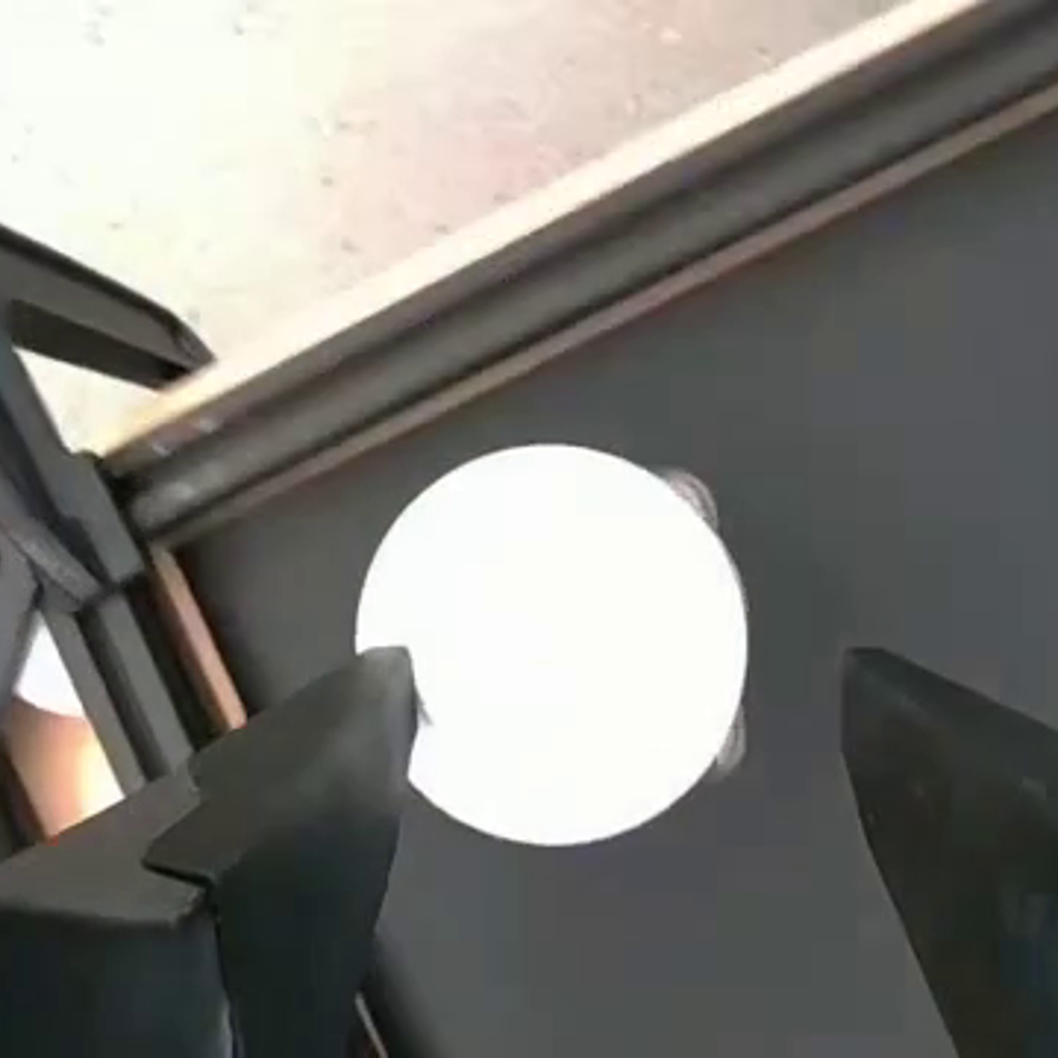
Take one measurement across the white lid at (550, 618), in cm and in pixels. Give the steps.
Real span ≈ 4.6 cm
Endpoints: (488, 453), (631, 830)
Span in pixels = sqrt((631 - 488)^2 + (830 - 453)^2) = 403 px
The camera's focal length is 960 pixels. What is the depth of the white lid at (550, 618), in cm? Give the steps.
Distance from the camera = focal length * real span / span in pixels = 960 * 4.6 / 403 = 11.0 cm
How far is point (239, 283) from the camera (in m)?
1.030
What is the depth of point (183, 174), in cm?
102.9
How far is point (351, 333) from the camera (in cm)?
19.6
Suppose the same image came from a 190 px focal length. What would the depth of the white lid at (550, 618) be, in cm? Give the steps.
Distance from the camera = focal length * real span / span in pixels = 190 * 4.6 / 403 = 2.2 cm
